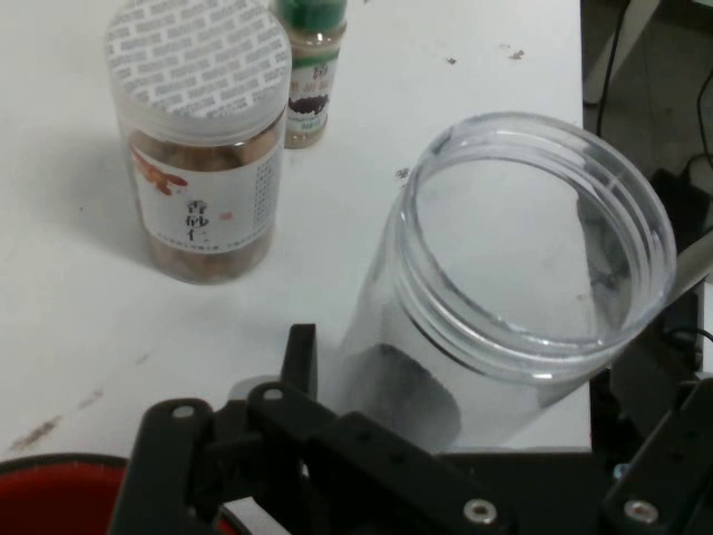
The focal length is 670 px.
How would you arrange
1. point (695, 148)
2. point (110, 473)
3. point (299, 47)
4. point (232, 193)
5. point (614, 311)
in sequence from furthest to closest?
point (695, 148) > point (299, 47) > point (232, 193) > point (110, 473) > point (614, 311)

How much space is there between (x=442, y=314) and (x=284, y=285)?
192 mm

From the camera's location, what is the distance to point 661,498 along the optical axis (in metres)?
0.097

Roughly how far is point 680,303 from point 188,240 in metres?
0.852

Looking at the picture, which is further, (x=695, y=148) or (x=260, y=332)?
(x=695, y=148)

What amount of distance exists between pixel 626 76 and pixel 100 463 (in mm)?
1232

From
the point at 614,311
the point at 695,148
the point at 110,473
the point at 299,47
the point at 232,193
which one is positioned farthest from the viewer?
the point at 695,148

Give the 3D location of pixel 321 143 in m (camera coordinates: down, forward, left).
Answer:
(-0.069, 0.377, 0.020)

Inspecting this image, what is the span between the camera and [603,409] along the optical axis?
75.0 centimetres

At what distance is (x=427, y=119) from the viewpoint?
399 millimetres

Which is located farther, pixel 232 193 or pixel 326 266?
pixel 326 266

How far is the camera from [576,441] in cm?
31.2

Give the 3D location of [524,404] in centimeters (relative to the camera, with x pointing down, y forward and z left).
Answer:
(3.4, 16.9, -4.1)

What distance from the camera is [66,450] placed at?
0.905 feet

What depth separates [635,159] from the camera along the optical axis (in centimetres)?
113.6

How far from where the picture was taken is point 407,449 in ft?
0.361

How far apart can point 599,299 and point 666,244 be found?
2.0cm

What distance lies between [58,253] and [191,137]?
126mm

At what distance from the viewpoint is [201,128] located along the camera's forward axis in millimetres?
227

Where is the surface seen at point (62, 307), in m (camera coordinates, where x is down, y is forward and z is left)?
(0.018, 0.305, 0.132)

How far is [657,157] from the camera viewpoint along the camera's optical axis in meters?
1.147

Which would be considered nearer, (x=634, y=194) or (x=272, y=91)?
(x=634, y=194)

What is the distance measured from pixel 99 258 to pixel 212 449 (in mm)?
221
